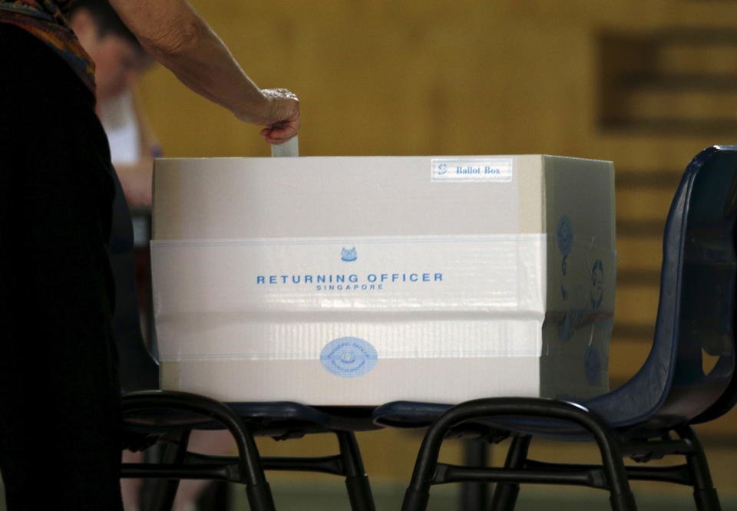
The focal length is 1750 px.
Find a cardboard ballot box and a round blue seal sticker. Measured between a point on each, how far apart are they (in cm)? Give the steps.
Cardboard ballot box: pixel (381, 278), depth ~ 249.6 cm
Round blue seal sticker: pixel (348, 357), depth ~ 251.4 cm
Offset in the image plane ~ 12.3 cm
Depth offset = 251.4 - 249.6 = 1.8 cm
Straight-line distance = sqrt(offset in the image plane**2 + depth offset**2) = sqrt(12.3**2 + 1.8**2) = 12.4 cm
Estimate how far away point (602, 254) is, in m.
2.725
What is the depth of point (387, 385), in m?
2.517
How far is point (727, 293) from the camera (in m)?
2.446
